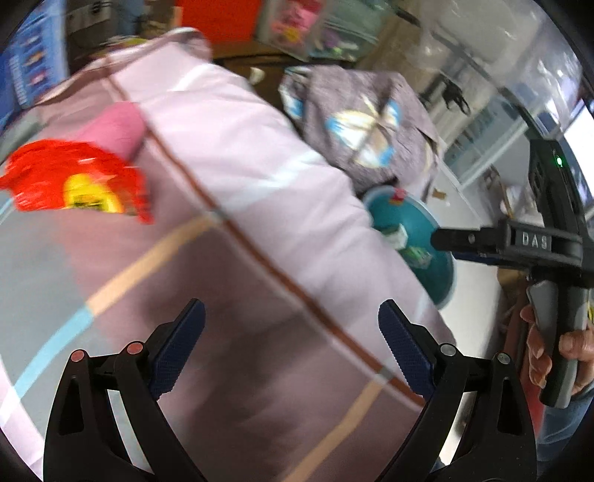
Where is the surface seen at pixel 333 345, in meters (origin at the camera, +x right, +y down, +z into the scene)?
(0.035, 0.085, 0.169)

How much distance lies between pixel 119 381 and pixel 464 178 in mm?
1962

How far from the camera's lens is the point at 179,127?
209 mm

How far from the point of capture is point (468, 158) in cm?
125.9

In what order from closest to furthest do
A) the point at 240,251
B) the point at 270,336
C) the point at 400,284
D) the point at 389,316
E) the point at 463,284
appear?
the point at 389,316 → the point at 270,336 → the point at 240,251 → the point at 400,284 → the point at 463,284

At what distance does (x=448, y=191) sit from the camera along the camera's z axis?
1.328m

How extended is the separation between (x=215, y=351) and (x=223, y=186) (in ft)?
0.476

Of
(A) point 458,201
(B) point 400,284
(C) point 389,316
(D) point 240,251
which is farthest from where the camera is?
(A) point 458,201

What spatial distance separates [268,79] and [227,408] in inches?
25.44

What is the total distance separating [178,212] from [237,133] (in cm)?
10.7

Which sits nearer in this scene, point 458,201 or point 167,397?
point 167,397

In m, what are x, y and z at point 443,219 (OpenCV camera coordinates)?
(0.915, -0.127, 1.142)

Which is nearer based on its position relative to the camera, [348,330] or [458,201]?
[348,330]

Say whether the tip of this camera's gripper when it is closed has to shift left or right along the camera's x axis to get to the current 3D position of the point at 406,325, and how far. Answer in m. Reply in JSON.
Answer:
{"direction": "right", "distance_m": 0.051}

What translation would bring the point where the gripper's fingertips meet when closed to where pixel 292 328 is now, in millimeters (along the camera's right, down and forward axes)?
(2, 32, 36)

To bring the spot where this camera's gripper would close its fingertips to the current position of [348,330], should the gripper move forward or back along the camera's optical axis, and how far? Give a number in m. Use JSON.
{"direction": "forward", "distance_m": 0.046}

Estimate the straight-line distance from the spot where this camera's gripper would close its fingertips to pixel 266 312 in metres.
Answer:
0.044

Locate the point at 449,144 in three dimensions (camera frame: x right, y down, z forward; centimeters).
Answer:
(106.1, -64.7, 115.1)

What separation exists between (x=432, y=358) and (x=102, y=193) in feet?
0.793

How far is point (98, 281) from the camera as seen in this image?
5.26 inches

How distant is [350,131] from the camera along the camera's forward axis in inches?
14.47

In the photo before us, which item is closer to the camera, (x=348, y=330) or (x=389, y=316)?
(x=389, y=316)

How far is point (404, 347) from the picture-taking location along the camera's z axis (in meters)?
0.081

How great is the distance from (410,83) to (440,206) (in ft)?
2.552

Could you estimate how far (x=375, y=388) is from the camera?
0.158m

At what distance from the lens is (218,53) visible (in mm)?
340

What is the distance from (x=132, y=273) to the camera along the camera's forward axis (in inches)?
5.81
